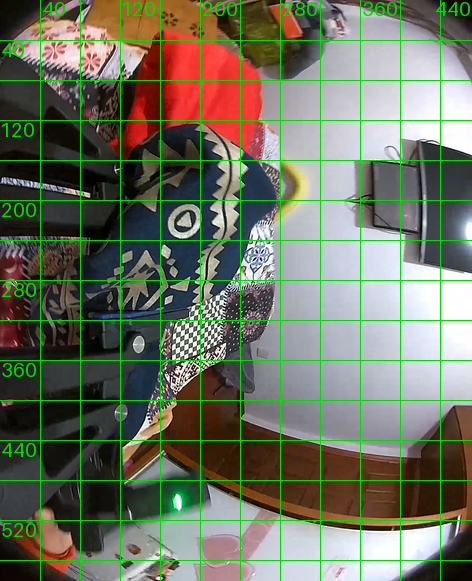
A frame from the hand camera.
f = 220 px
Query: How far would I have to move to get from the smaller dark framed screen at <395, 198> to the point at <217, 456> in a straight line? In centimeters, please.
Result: 232 centimeters
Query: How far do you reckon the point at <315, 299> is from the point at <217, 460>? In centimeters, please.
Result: 158 centimeters
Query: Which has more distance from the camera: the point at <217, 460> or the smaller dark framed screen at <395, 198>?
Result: the point at <217, 460>
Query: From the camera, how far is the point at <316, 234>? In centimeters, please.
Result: 128 centimeters
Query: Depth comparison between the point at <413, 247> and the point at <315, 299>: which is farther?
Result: the point at <315, 299>
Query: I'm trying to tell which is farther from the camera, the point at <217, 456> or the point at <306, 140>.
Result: the point at <217, 456>
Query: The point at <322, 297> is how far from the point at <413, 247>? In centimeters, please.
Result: 68 centimeters
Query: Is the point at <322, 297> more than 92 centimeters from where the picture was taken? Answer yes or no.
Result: yes
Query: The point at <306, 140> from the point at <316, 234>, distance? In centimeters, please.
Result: 61 centimeters
